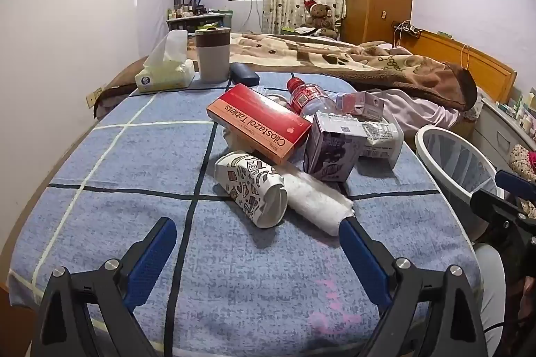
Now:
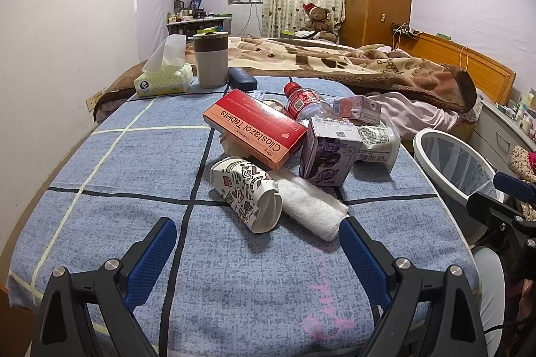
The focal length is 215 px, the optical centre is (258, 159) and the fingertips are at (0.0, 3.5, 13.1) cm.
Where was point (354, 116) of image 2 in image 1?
[358, 112]
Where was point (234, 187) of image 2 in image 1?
[239, 182]
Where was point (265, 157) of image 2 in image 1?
[270, 151]
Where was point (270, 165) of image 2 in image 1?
[275, 160]
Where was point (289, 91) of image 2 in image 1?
[293, 86]
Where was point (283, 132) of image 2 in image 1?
[288, 127]
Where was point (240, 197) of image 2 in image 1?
[245, 192]
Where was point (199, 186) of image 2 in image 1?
[203, 181]
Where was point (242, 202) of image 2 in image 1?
[247, 197]
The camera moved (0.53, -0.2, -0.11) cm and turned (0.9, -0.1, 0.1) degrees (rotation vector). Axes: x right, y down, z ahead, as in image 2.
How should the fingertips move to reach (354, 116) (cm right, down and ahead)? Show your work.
Match in image 1: (358, 112)
Lens distortion: too large to triangulate
Estimated depth ≈ 30.0 cm
Right of the camera ≈ 14.7 cm
Down from the camera ≈ -6.5 cm
From the fingertips = (right, down, depth) − fingertips = (14.7, -6.5, 30.0) − (0.0, 3.5, 13.1) = (14.7, -10.0, 16.9) cm
Would the fingertips close on that exact spot? no
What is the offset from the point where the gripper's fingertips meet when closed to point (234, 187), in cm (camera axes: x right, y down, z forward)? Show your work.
Match in image 1: (239, 182)
Lens distortion: small
Without the rotation = (239, 182) rotated by (-0.9, 0.1, -0.1) degrees = (239, 185)
Shift in x = 239 − 234 = 5 px, too small to triangulate
Estimated depth ≈ 20.1 cm
Right of the camera = (x − centre x) × depth ÷ focal length = (234 − 258) × 20.1 ÷ 215 = -2.2 cm
Down from the camera = (y − centre y) × depth ÷ focal length = (187 − 159) × 20.1 ÷ 215 = 2.6 cm
From the fingertips = (right, down, depth) − fingertips = (-2.2, 2.6, 20.1) − (0.0, 3.5, 13.1) = (-2.2, -0.9, 7.0) cm
Would the fingertips close on that exact spot? no
